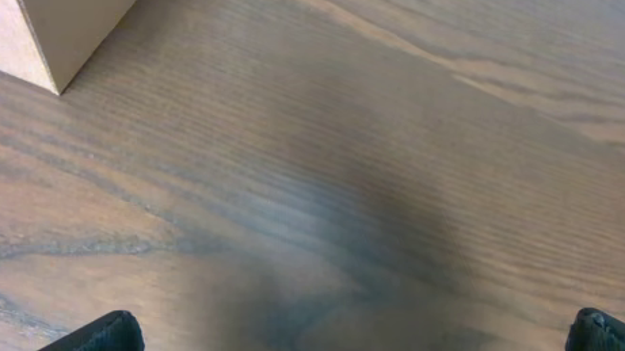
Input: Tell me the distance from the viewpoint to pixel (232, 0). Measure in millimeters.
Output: 304 mm
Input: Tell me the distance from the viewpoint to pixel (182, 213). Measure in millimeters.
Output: 232 mm
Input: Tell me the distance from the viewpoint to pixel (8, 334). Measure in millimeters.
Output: 192 mm
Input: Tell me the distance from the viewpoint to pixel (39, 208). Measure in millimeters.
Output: 217 mm
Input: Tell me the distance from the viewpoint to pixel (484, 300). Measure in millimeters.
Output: 252 mm
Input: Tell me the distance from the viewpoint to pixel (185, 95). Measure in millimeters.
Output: 262 mm
